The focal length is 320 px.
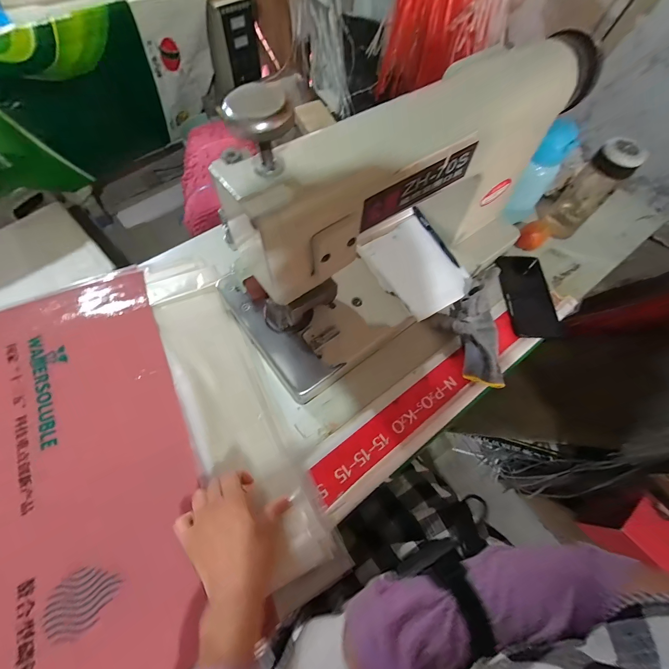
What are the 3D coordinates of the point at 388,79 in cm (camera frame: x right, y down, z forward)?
(15.1, -70.6, 89.2)

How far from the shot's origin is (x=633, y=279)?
90.5cm

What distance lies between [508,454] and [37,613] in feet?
3.649

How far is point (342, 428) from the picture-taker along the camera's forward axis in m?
0.470

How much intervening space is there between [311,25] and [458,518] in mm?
1625

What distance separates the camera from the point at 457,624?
26.5 centimetres

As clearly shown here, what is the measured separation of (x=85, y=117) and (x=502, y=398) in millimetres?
1805

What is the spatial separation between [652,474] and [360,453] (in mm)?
545

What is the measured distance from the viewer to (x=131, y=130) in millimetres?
1304

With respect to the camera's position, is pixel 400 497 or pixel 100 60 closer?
pixel 400 497

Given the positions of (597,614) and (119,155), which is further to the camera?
(119,155)

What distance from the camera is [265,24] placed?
1.430 meters

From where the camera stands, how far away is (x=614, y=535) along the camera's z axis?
2.183 feet

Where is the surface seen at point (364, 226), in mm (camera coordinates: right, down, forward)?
(32, -115, 344)

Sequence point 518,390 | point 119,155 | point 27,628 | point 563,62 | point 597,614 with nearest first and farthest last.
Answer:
point 597,614 < point 27,628 < point 563,62 < point 518,390 < point 119,155

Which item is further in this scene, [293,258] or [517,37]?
[517,37]

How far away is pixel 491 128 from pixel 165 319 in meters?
0.615

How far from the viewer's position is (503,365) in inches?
19.94

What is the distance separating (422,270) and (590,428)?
722mm

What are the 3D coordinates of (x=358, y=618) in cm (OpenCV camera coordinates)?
(2.1, 24.4, 27.6)

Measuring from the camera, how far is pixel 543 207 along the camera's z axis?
2.149 feet

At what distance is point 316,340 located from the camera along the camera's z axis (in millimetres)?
470

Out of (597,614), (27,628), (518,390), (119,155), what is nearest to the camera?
(597,614)
